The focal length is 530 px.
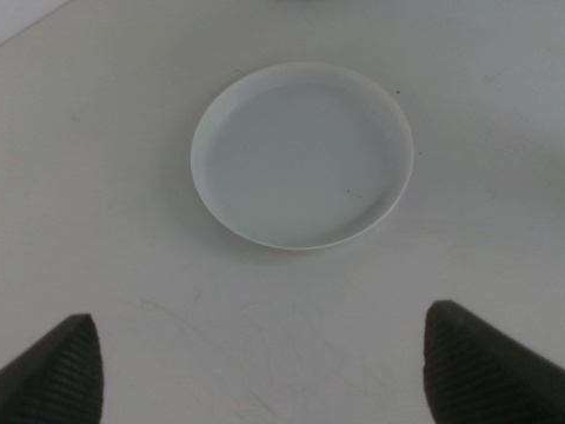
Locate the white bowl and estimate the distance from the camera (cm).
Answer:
(303, 153), 47.9 cm

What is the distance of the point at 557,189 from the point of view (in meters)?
0.45

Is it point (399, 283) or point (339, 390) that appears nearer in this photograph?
point (339, 390)

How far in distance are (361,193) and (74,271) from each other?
0.25 metres

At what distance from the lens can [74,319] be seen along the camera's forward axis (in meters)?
0.11

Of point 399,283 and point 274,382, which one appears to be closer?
point 274,382

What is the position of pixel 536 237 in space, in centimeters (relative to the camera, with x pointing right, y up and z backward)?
(19.8, -2.0, -43.0)

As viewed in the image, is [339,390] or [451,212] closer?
[339,390]

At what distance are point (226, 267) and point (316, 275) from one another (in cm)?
7.3

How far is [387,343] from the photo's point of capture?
0.40 metres

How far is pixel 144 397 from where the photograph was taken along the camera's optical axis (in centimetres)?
38.9

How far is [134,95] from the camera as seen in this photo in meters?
0.53

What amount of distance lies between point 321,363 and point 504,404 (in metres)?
0.32

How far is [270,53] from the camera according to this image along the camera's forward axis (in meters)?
0.55

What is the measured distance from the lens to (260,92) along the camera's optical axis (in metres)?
0.52

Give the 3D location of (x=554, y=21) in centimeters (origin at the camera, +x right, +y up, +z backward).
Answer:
(26.7, 18.7, -54.0)

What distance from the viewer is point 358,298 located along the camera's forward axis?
1.361 ft

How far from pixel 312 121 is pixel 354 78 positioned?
0.193 ft
